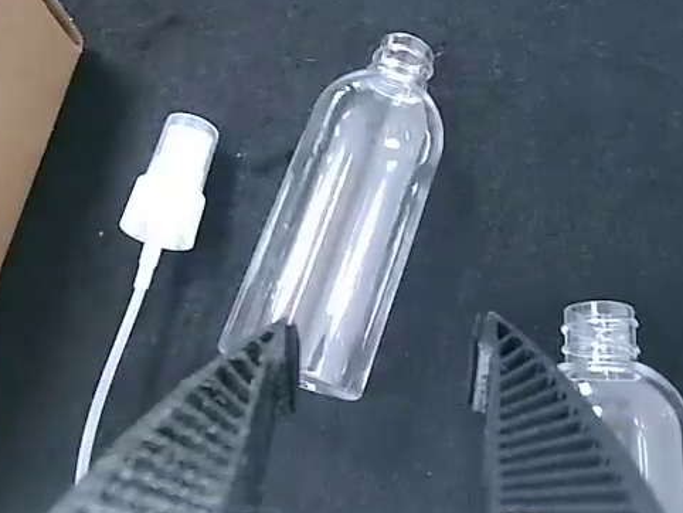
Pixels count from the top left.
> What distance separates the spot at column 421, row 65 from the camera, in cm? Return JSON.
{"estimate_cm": 19.9}
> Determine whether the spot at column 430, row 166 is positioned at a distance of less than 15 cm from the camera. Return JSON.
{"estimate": false}
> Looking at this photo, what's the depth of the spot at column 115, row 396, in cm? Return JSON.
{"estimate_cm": 19.9}
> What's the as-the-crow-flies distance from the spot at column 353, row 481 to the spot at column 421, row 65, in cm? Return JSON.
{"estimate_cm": 12.6}
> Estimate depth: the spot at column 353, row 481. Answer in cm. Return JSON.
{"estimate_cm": 18.3}
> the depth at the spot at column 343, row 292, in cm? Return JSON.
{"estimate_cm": 17.2}
